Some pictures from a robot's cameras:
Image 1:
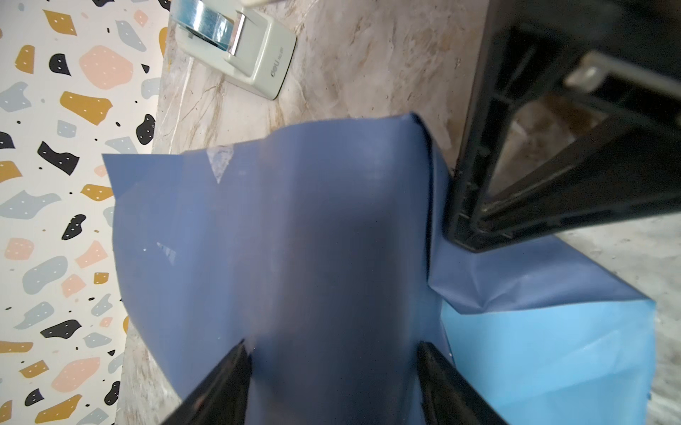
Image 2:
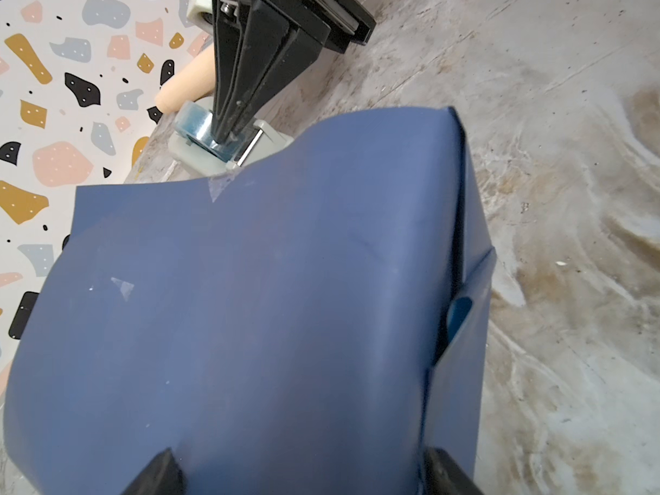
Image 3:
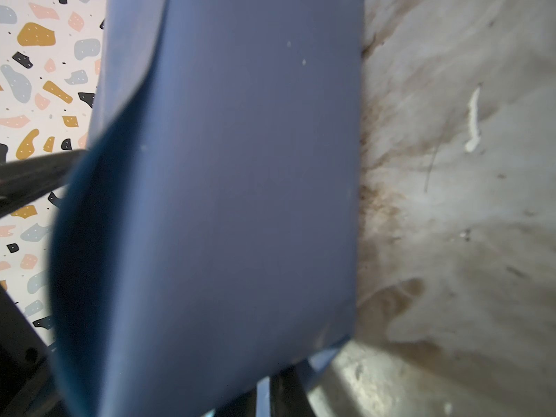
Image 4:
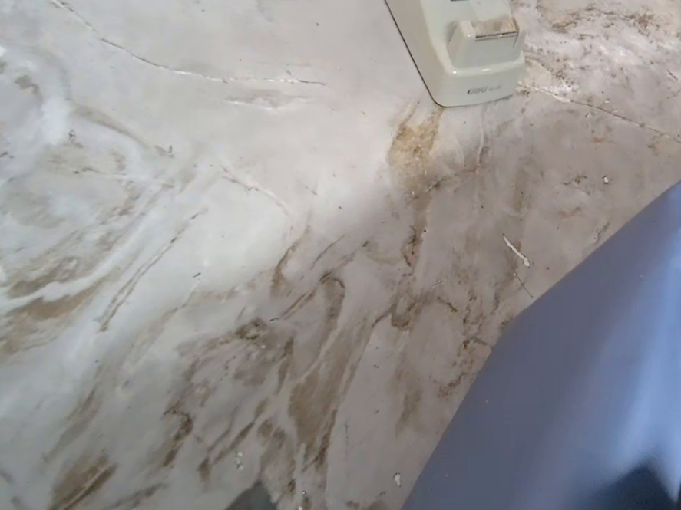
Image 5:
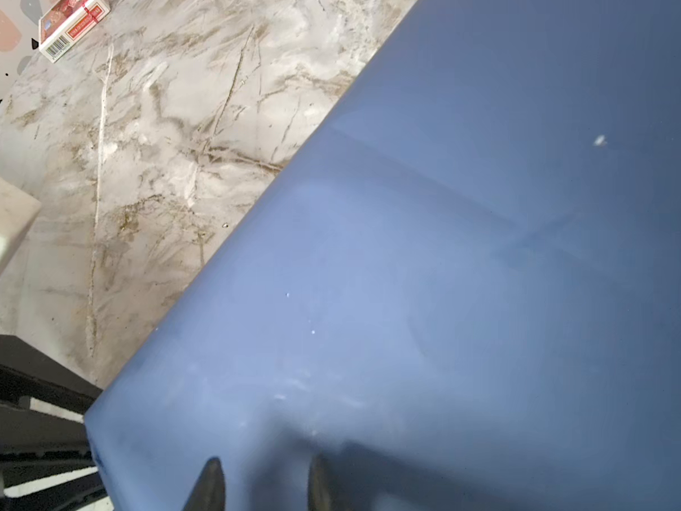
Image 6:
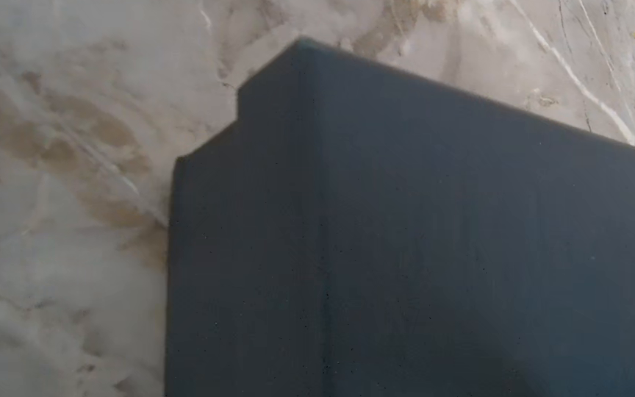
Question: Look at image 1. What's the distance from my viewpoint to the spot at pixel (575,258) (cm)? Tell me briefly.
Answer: Roughly 9.1 cm.

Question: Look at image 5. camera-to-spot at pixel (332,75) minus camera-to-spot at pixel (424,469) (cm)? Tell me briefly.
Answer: It's 15.5 cm farther away.

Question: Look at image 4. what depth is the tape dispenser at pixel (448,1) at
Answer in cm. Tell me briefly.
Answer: Maybe 25.7 cm.

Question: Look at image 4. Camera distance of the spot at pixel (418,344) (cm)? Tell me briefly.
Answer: It's 22.8 cm away.

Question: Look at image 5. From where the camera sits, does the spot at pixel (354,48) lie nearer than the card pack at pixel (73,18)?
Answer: yes

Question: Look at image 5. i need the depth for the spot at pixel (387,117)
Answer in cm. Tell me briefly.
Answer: Its depth is about 12.4 cm.

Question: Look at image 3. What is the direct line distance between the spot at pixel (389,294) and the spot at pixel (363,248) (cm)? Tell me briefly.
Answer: Straight line: 1.6 cm.

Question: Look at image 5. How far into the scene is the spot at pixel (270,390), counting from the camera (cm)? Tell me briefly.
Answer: Approximately 10.4 cm.

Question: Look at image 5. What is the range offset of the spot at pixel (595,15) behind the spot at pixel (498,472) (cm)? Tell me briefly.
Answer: Something like 2.9 cm.

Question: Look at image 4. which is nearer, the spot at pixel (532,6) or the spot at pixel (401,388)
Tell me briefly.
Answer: I'd say the spot at pixel (401,388).

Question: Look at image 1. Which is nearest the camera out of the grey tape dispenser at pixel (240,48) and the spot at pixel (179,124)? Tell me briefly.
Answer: The grey tape dispenser at pixel (240,48).

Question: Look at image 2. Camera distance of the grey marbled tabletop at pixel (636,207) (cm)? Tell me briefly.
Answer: Around 13.9 cm.

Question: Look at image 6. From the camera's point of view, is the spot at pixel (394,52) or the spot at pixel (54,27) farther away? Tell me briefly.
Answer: the spot at pixel (394,52)

